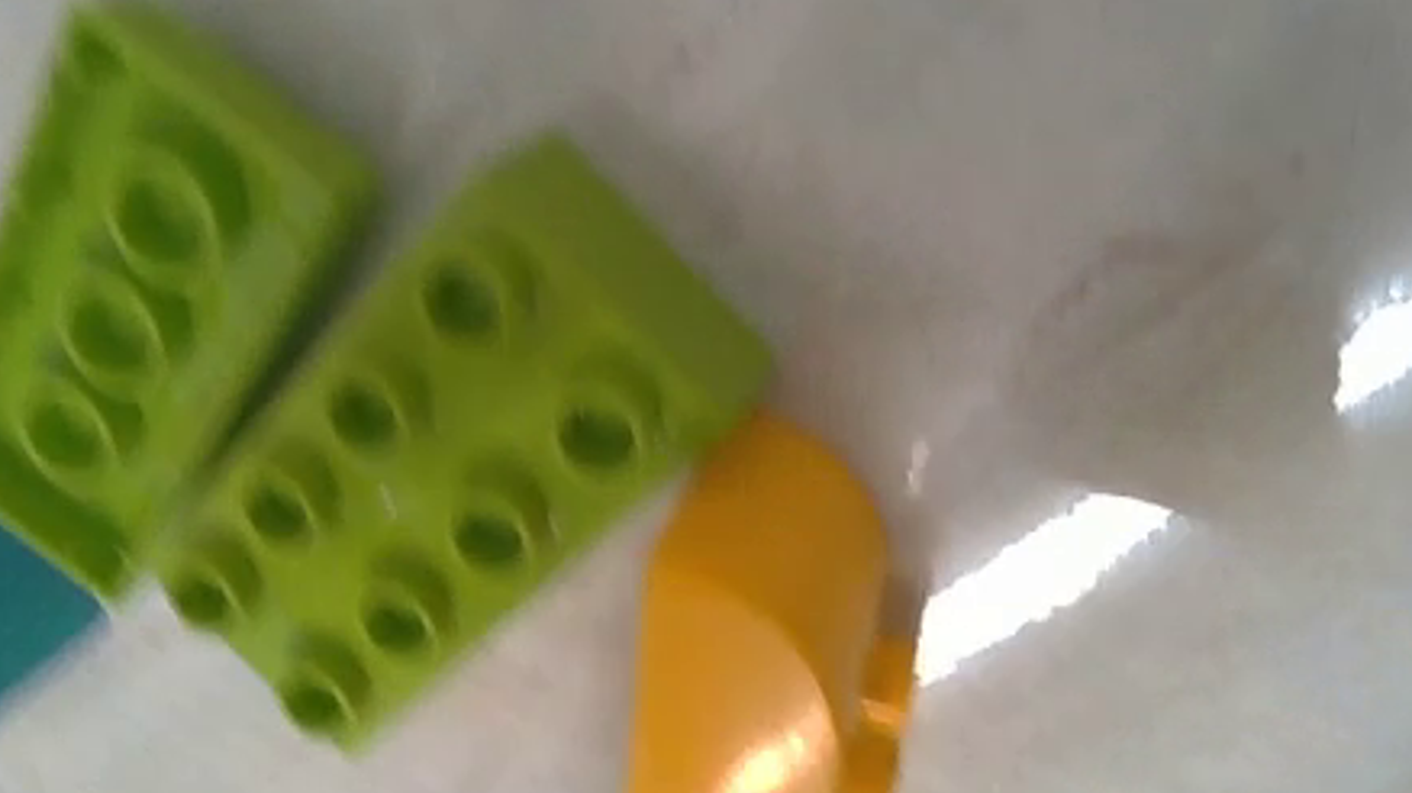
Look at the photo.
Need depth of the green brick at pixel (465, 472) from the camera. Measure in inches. The camera is 4.7 inches from the green brick at pixel (465, 472).
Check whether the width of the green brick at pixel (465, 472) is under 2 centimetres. No
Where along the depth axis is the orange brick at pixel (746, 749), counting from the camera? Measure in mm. It's 108 millimetres away.
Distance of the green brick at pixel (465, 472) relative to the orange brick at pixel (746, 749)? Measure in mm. Around 37 millimetres.
